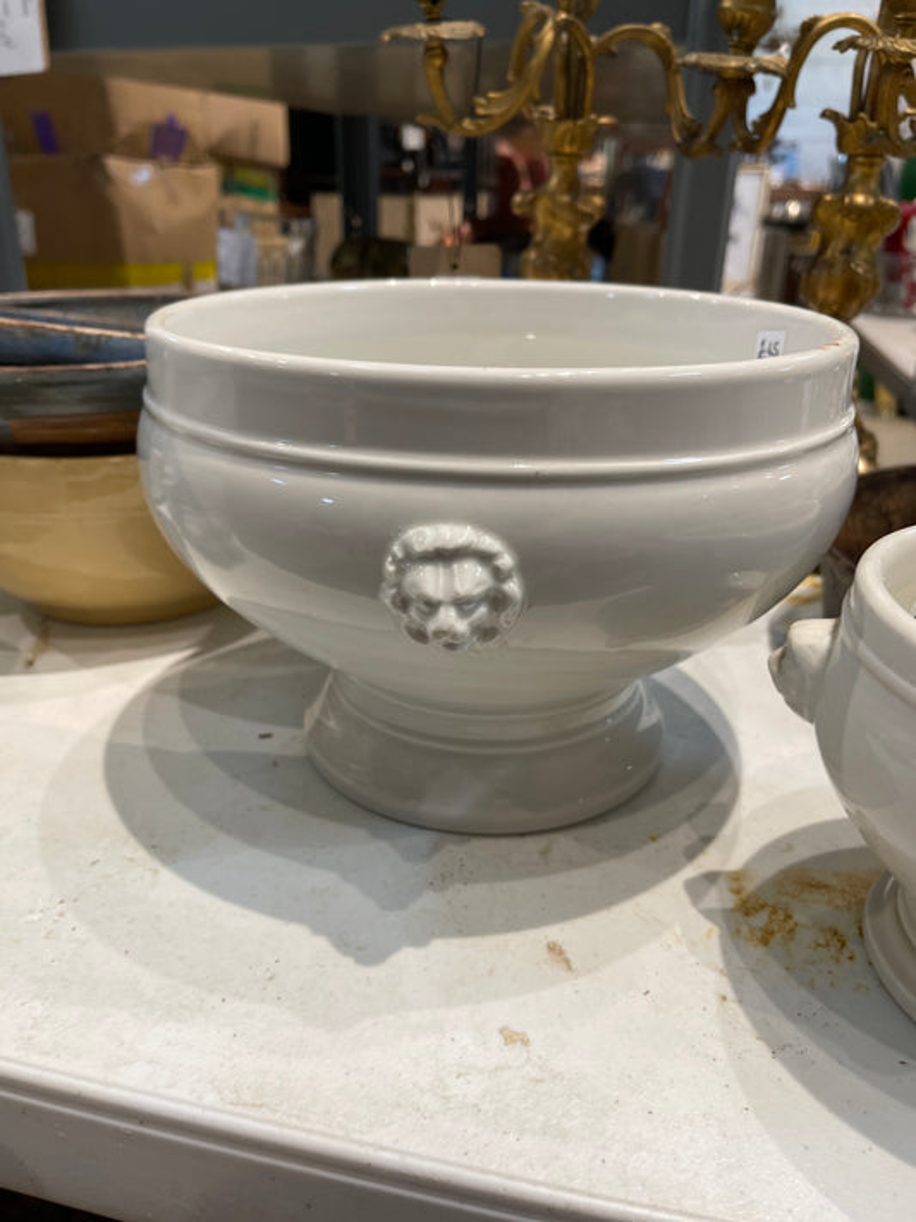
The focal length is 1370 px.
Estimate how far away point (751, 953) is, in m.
0.506
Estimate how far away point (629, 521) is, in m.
0.446
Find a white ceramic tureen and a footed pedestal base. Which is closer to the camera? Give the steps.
White ceramic tureen: at (495, 513), depth: about 44.0 cm
Footed pedestal base: at (482, 757), depth: about 55.8 cm
Compare the depths: 44.0 < 55.8
Closer to the camera: white ceramic tureen
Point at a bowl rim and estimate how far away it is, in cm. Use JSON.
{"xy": [507, 375], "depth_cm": 43.0}
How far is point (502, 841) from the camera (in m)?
0.559
